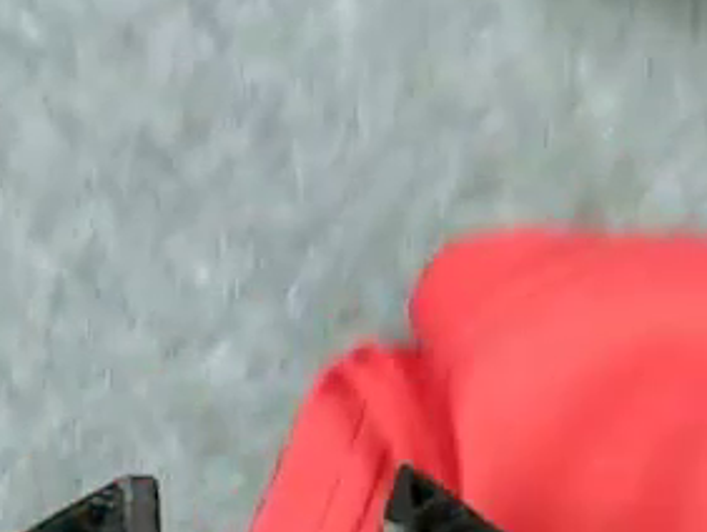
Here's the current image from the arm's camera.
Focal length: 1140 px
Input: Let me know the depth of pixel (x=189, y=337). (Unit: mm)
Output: Roughly 194 mm.
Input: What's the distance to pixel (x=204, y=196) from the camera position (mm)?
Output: Roughly 197 mm.
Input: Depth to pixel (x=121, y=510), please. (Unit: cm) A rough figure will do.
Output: Roughly 12 cm.
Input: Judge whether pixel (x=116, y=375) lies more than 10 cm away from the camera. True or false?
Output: True.
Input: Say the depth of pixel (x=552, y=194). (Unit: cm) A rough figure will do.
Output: Roughly 20 cm.
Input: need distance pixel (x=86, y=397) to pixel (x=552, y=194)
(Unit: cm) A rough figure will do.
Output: Roughly 9 cm.
